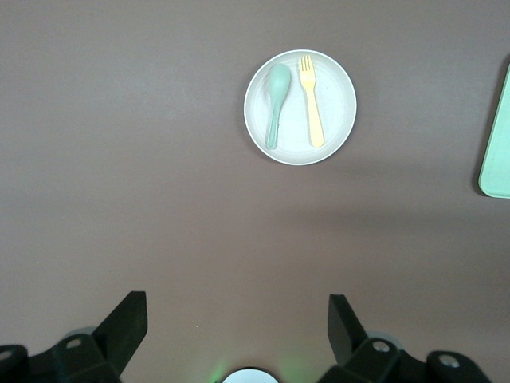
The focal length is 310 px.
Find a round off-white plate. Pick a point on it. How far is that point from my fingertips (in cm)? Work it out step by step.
Where the fingertips would meet: pixel (238, 311), depth ≈ 16.4 cm
Round off-white plate: pixel (335, 95), depth ≈ 56.2 cm
Ahead = object depth - fingertip depth = 56.2 - 16.4 = 39.8 cm
Right of the fingertips ≈ 15.3 cm
Down from the fingertips ≈ -24.4 cm
Total distance = sqrt(ahead^2 + right^2 + down^2) = sqrt(39.8^2 + 15.3^2 + (-24.4)^2) = 49.1 cm
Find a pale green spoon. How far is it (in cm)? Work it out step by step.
Pixel: (280, 72)
Edge pixels: (277, 139), (280, 63)
Apparent size = sqrt((280 - 277)^2 + (139 - 63)^2) = 76 px
Physical size ≈ 13.3 cm
Depth = focal length * physical size / apparent size = 310 * 13.3 / 76 = 54.2 cm
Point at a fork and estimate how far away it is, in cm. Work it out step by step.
Pixel: (307, 73)
Edge pixels: (304, 56), (319, 147)
Apparent size = sqrt((319 - 304)^2 + (147 - 56)^2) = 92 px
Physical size ≈ 16.2 cm
Depth = focal length * physical size / apparent size = 310 * 16.2 / 92 = 54.6 cm
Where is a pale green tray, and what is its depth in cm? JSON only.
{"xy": [495, 175], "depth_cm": 57.8}
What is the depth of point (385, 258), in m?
0.630
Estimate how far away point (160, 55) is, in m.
0.559
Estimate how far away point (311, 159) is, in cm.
58.2
